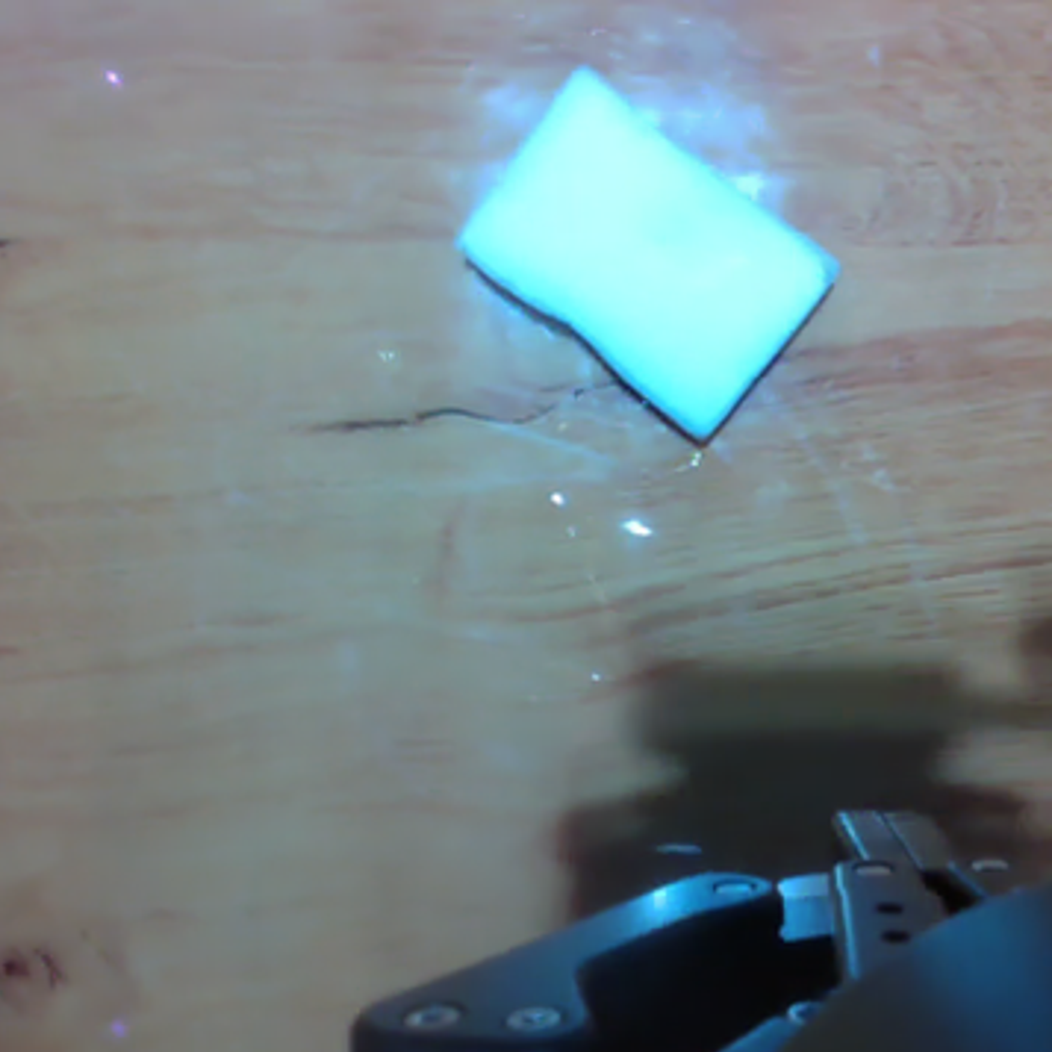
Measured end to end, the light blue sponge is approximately 94 millimeters.
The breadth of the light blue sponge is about 61 millimeters.
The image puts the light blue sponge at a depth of 390 millimeters.
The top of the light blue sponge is 29 millimeters above the tabletop.
